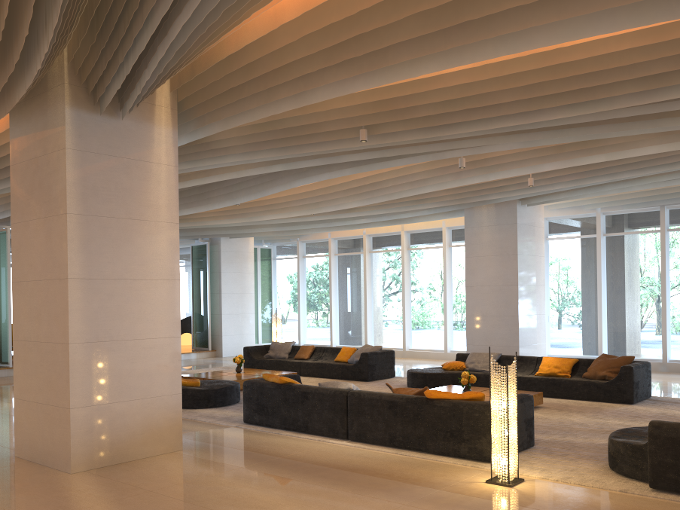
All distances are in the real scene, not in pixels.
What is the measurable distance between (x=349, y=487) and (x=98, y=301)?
10.2 ft

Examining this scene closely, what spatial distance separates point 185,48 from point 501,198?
8.62 m

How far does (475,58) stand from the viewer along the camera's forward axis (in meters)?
5.37

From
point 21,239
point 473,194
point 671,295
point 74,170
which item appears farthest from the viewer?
point 671,295

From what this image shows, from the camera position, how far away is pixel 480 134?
771 centimetres

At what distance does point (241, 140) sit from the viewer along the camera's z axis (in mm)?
8874

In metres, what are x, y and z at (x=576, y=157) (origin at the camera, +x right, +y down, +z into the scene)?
(3.35, -1.38, 9.39)

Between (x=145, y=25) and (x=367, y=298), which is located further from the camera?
(x=367, y=298)

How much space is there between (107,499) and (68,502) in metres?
0.30

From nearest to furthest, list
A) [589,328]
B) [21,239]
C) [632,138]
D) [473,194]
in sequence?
[21,239]
[632,138]
[473,194]
[589,328]

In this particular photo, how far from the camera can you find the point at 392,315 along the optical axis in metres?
18.8

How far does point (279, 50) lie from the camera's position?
20.4 ft

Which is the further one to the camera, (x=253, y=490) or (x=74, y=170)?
(x=74, y=170)

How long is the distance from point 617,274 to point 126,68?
39.7 ft

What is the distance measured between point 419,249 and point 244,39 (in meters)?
12.6

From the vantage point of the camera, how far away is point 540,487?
551 centimetres

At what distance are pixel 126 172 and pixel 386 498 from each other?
4209 mm

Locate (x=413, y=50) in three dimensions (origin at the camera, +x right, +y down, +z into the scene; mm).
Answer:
(598, -1656, 5532)

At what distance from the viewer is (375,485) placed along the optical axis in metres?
5.72

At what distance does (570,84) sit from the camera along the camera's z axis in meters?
6.61

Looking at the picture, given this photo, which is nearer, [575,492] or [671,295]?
[575,492]

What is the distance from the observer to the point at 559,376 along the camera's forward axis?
10.6m

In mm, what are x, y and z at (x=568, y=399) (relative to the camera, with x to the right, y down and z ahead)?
(3562, 2253, 10127)
